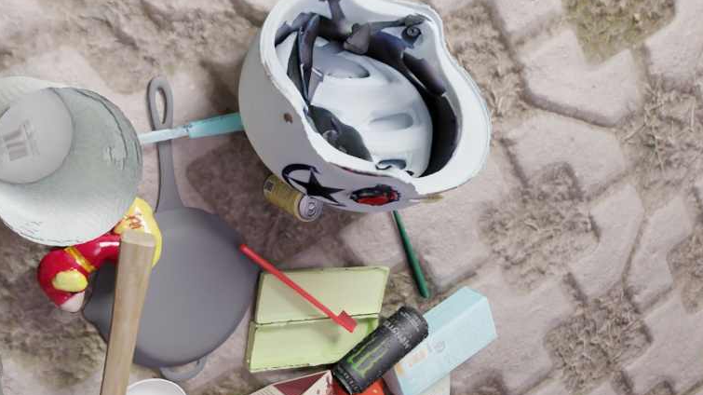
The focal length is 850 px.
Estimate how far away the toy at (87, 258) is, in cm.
87.1
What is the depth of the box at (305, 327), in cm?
108.2
